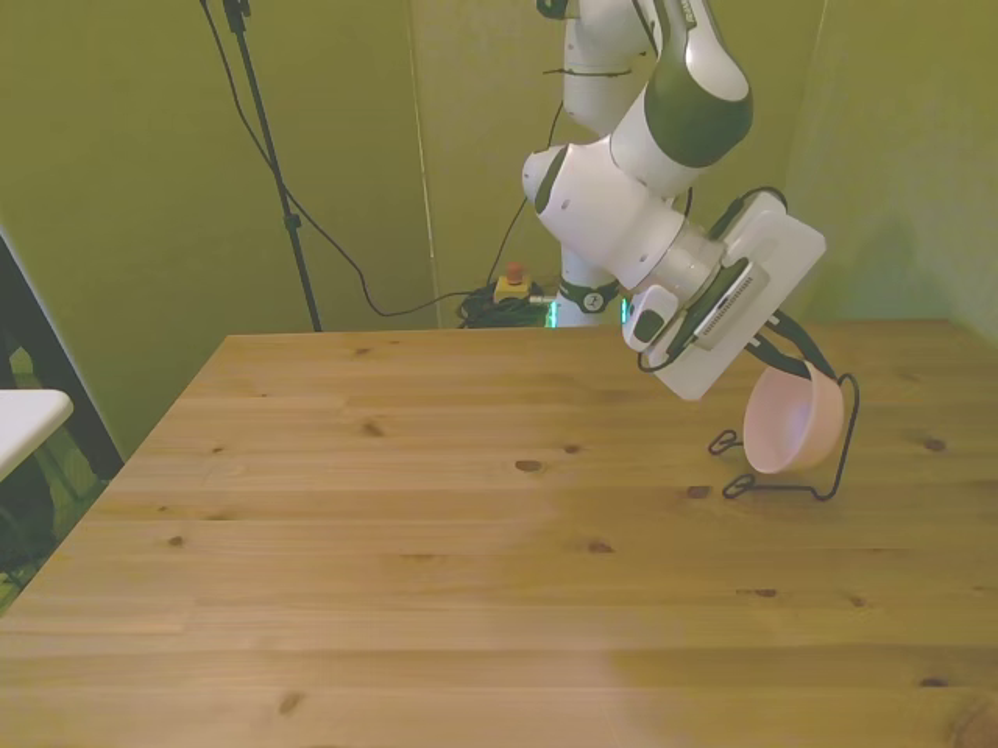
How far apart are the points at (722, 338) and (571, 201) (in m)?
0.199
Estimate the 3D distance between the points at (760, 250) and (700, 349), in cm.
10.6
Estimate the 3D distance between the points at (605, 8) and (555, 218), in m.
0.271
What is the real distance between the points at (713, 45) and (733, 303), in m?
0.228
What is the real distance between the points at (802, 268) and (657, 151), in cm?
17.3
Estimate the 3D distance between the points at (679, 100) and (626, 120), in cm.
7.2
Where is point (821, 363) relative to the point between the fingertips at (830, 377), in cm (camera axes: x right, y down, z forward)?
-1.7, -1.4, -1.4
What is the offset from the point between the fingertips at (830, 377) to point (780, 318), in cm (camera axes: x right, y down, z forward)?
-6.0, -5.7, -2.2
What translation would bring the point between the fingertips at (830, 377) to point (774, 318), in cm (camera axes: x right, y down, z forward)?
-6.5, -5.7, -2.1
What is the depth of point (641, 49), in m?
0.706
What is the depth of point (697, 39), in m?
0.543
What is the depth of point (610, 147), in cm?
61.0
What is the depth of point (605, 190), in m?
0.553
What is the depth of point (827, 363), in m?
0.601
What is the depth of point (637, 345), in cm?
59.7
